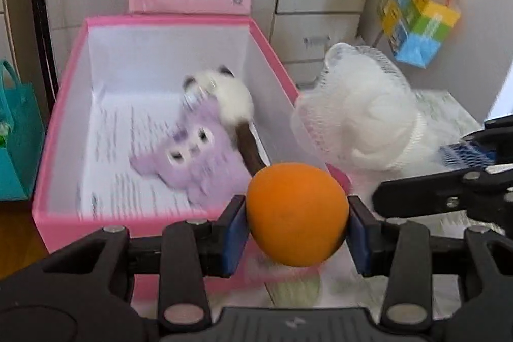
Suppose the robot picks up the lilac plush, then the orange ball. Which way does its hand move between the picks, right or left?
right

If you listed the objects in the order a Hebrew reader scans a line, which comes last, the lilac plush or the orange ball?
the lilac plush

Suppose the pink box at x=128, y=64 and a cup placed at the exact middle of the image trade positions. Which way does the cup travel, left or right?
left

